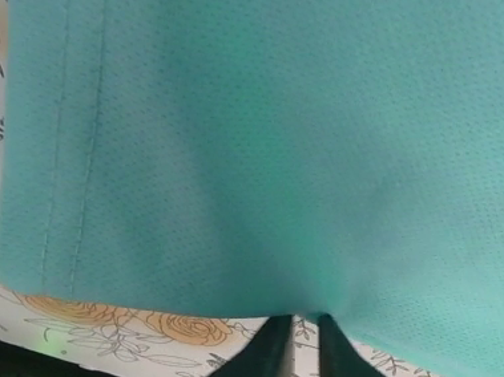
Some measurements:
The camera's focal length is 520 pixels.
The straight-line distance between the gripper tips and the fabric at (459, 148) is 70 mm.
